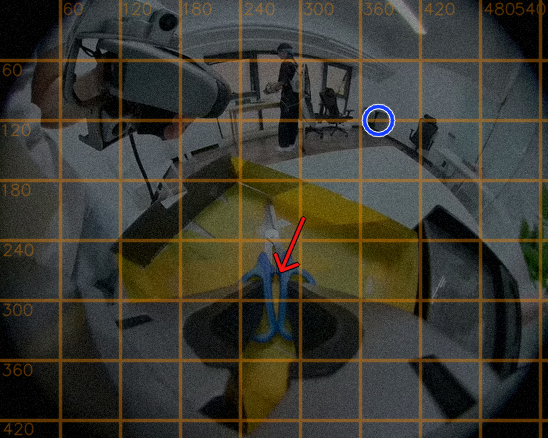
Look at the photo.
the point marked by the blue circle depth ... 267.3 cm.
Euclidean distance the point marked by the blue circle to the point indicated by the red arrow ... 496.3 cm.
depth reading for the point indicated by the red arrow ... 12.5 cm.
